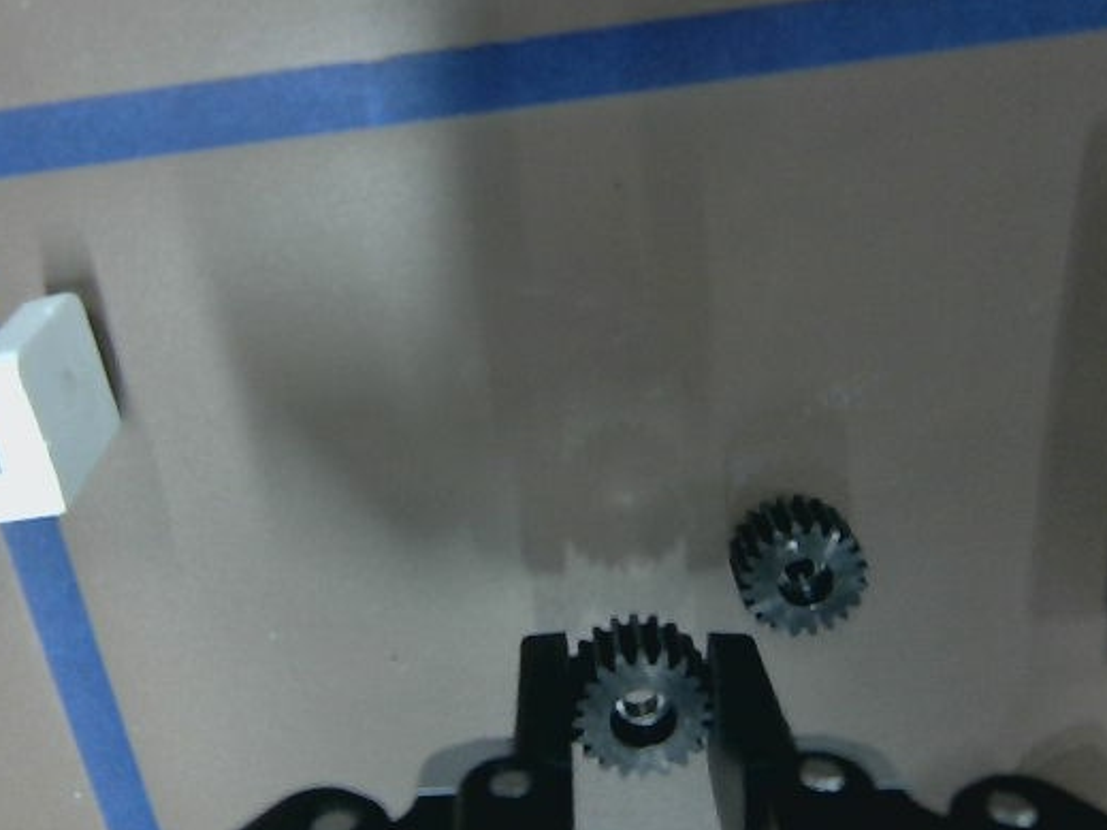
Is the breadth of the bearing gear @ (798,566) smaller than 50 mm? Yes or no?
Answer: yes
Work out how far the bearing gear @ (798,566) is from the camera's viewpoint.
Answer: 169 mm
